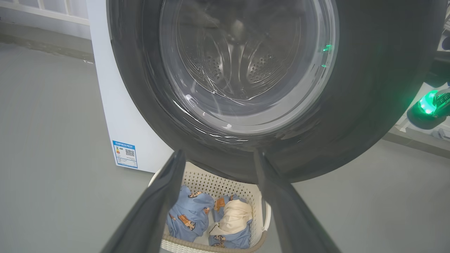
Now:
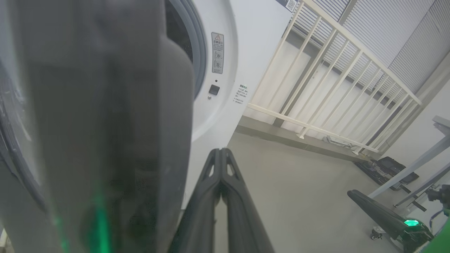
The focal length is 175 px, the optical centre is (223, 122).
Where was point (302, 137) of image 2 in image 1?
[404, 129]
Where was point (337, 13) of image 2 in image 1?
out of view
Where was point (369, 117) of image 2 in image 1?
out of view
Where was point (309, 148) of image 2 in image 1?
[413, 144]
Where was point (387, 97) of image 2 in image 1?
out of view
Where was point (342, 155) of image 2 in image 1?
out of view
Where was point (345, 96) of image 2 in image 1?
out of view
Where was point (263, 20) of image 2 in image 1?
out of view
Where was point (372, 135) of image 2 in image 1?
out of view
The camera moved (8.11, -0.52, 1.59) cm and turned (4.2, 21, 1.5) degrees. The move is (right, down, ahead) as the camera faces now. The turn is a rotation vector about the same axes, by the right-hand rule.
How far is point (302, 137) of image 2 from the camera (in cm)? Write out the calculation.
In image 1: (404, 129)
Lens distortion: too large to triangulate
Depth by eye ≈ 161.1 cm
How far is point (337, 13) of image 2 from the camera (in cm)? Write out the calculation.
In image 1: out of view, so can't triangulate
Depth by eye ≈ 116.2 cm
